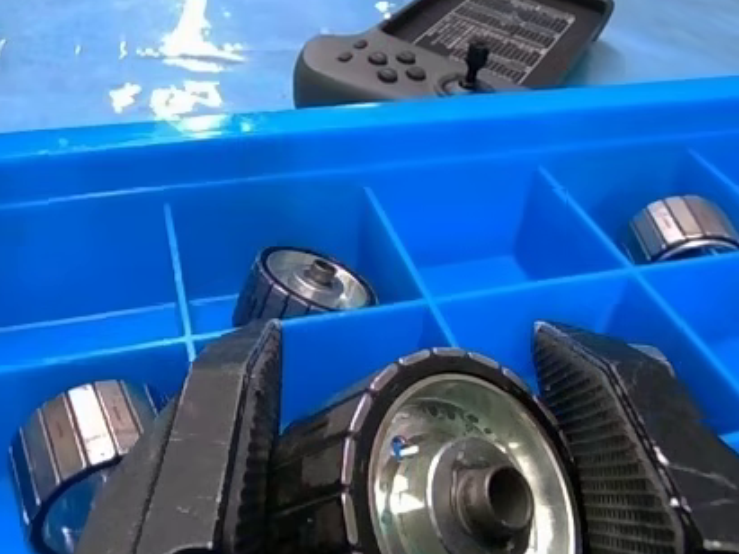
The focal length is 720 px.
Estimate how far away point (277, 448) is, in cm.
8.9
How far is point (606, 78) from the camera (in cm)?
34.9
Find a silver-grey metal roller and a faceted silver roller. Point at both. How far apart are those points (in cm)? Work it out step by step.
Silver-grey metal roller: pixel (293, 283), depth ≈ 16.1 cm
Faceted silver roller: pixel (685, 225), depth ≈ 19.1 cm
Difference in the image plane ≈ 10.5 cm
Depth difference = 19.1 - 16.1 = 3.0 cm
Total distance = √(difference in the image plane² + depth difference²) = √(10.5² + 3.0²) = 10.9 cm
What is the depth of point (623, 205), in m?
0.218
